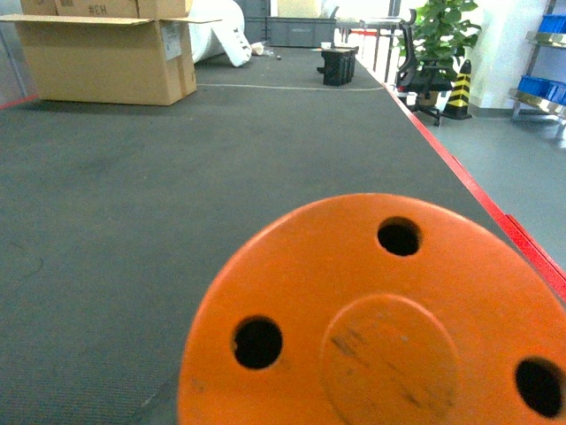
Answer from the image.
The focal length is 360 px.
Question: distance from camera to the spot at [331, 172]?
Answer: Its depth is about 74 cm.

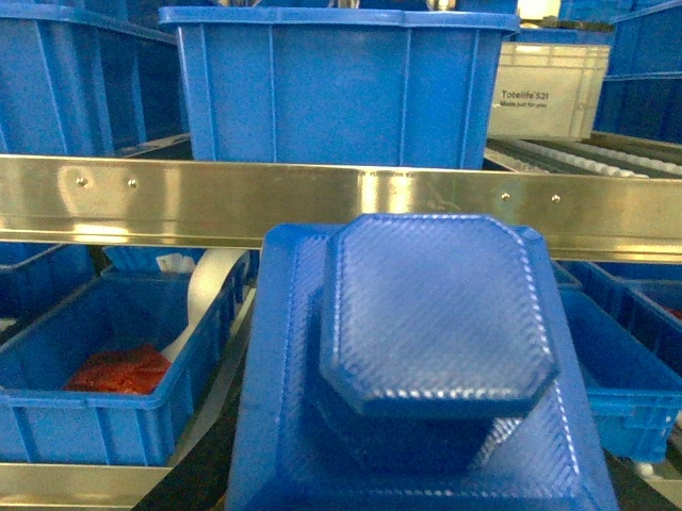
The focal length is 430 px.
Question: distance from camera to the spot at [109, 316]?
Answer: Its depth is about 110 cm.

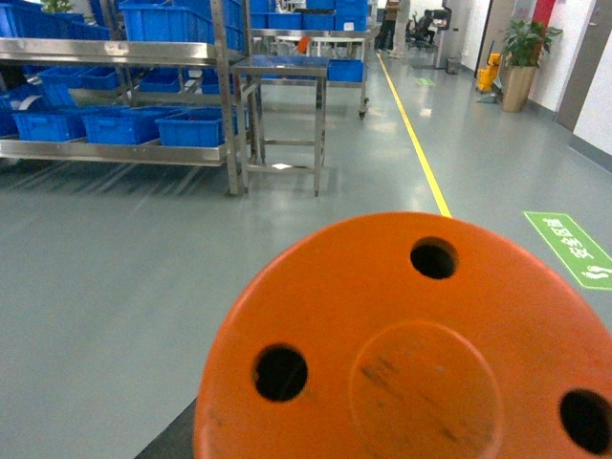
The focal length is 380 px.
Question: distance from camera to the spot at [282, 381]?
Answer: Its depth is about 8 cm.

